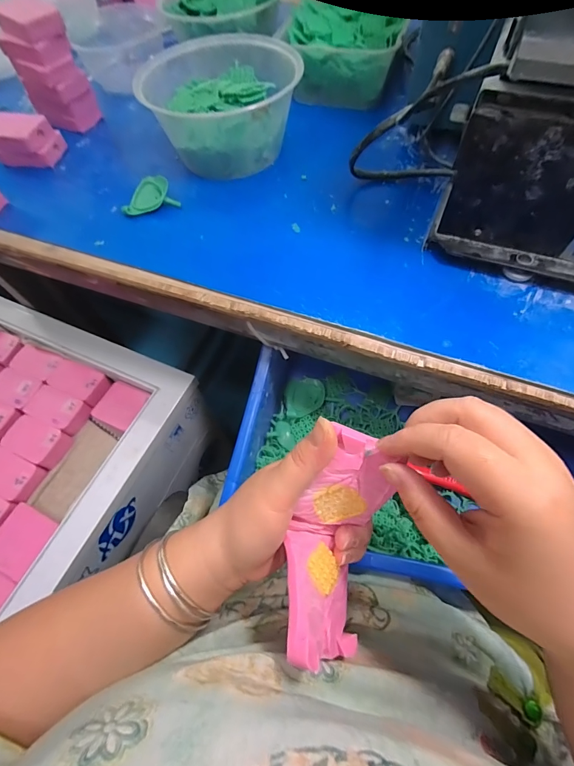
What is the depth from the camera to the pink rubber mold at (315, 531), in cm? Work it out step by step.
Opposite edges: (360, 432), (302, 669)
True size parallel to the image plane ≈ 14.2 cm
Apparent size = √((360 − 302)² + (669 − 432)²) = 244 px
Focal length ≈ 360 px
Distance = focal length × true size ÷ apparent size = 360 × 14.2 ÷ 244 = 21.0 cm
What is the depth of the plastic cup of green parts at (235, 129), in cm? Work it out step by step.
Opposite edges: (133, 79), (301, 78)
True size parallel to the image plane ≈ 18.5 cm
Apparent size = √((301 − 133)² + (79 − 78)²) = 168 px
Distance = focal length × true size ÷ apparent size = 360 × 18.5 ÷ 168 = 39.6 cm
